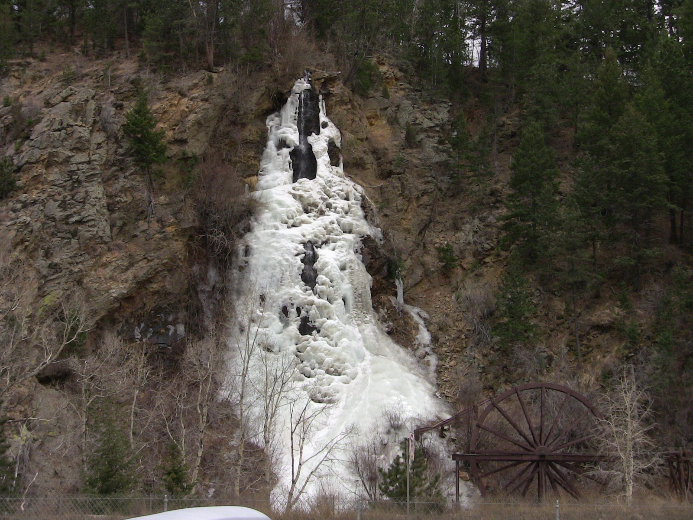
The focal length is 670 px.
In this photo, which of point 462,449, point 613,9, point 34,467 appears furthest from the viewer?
point 613,9

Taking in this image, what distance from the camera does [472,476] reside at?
70.8 feet

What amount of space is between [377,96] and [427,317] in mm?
15585

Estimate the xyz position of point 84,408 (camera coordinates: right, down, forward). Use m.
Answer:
(-8.34, 4.72, 21.19)

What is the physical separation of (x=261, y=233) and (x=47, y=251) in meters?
8.88

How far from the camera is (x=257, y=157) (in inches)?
1336

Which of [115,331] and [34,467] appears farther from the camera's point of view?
[115,331]

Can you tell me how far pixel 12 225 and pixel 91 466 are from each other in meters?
13.5

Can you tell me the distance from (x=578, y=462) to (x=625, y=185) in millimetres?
14260

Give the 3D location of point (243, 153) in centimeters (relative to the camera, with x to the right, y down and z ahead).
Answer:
(-524, -542, 3391)

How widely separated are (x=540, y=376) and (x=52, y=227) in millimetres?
21058

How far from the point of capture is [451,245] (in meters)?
33.7

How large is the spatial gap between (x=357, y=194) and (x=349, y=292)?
6.28 meters

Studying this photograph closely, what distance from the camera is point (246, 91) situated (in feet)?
116

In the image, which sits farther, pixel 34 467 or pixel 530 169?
pixel 530 169

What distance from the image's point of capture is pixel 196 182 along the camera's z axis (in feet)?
100

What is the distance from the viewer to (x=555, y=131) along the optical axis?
3919 centimetres

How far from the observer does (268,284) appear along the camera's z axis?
28.5m

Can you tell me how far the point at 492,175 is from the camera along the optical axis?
35688 millimetres

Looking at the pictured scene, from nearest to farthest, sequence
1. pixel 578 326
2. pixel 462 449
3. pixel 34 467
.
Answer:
1. pixel 34 467
2. pixel 462 449
3. pixel 578 326

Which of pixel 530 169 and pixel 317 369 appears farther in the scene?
pixel 530 169

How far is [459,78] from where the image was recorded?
42.9m

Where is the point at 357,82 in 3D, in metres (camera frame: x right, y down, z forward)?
(0.69, -10.62, 39.75)
